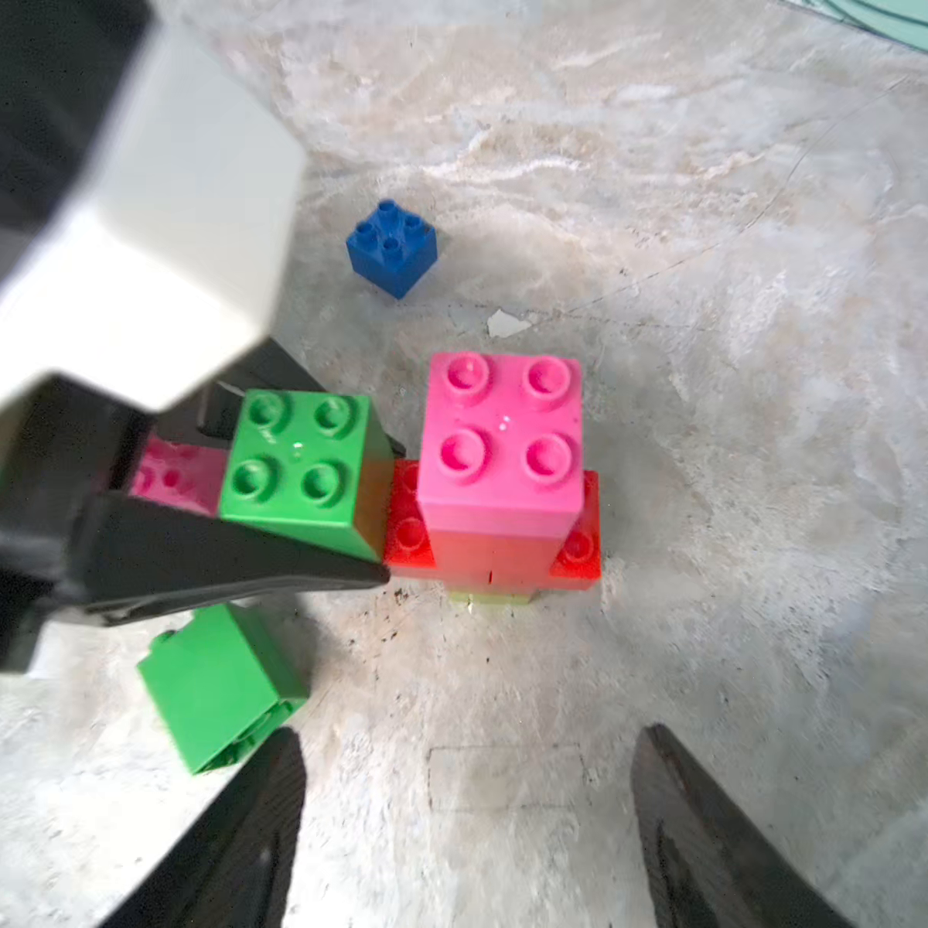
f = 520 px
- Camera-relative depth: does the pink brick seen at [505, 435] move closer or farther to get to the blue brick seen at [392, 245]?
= farther
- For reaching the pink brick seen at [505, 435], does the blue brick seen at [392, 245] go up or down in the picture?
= down
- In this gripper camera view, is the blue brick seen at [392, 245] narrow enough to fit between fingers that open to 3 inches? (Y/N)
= Y
